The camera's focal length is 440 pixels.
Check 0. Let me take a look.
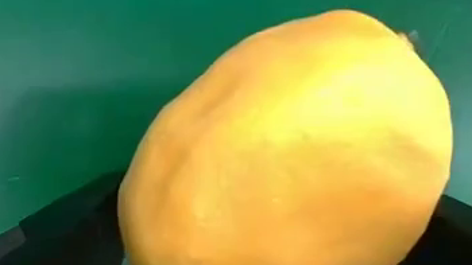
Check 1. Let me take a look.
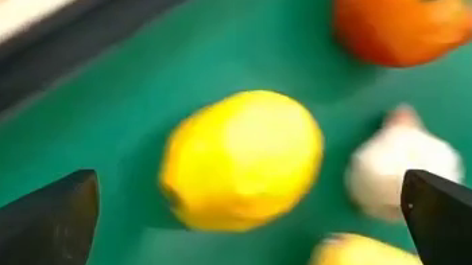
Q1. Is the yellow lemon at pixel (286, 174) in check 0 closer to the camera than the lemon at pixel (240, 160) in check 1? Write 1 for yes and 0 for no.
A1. 1

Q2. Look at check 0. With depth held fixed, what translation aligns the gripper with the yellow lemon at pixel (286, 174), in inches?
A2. right: 0.0; up: 0.9

